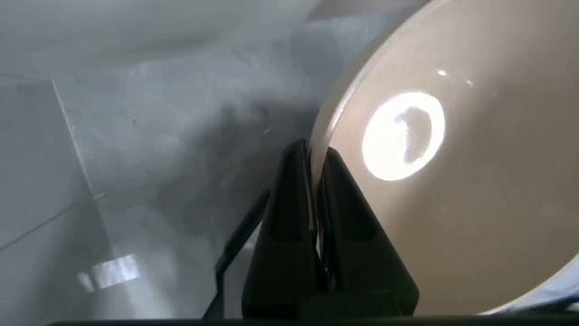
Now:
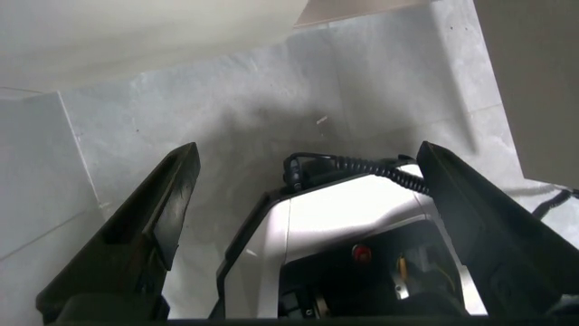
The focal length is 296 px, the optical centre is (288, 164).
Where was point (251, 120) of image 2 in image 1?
[250, 114]
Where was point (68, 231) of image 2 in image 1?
[63, 222]
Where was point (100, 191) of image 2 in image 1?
[95, 182]
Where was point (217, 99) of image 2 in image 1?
[217, 92]
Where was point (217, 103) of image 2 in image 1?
[217, 97]
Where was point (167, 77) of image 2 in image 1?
[167, 68]
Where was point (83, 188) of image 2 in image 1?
[77, 179]
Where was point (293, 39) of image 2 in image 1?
[295, 35]
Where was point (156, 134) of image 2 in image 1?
[154, 126]
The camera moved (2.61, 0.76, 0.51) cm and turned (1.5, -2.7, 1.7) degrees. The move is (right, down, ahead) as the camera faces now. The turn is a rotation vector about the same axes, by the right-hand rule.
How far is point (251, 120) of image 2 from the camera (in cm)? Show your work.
Match in image 1: (250, 114)
Lens distortion: small
Corrected for the turn = (250, 114) rotated by (-1.5, 2.7, -1.7) degrees = (263, 123)
Parallax in x = 263 − 251 = 12 px
Pixels from centre = 263 − 288 = -25 px
Depth = (focal length × move right − pixels from centre × move ahead) / parallax = (296 × 2.61 − (-25) × 0.51) / 12 = (772.56 − (-12.75)) / 12 = 785.31 / 12 = 65.4 cm
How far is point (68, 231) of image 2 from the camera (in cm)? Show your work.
Match in image 1: (63, 222)
Lens distortion: small
Corrected for the turn = (63, 222) rotated by (-1.5, 2.7, -1.7) degrees = (85, 234)
Parallax in x = 85 − 68 = 17 px
Pixels from centre = 85 − 288 = -203 px
Depth = (focal length × move right − pixels from centre × move ahead) / parallax = (296 × 2.61 − (-203) × 0.51) / 17 = (772.56 − (-103.53)) / 17 = 876.09 / 17 = 51.5 cm
